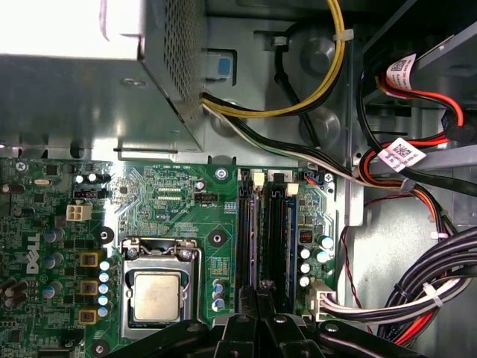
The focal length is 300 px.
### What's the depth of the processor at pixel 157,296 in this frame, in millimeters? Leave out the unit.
193

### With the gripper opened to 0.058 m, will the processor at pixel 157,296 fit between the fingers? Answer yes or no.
Yes

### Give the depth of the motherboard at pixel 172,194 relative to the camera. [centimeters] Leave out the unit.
20.1

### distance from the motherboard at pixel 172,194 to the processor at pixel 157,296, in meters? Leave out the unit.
0.068

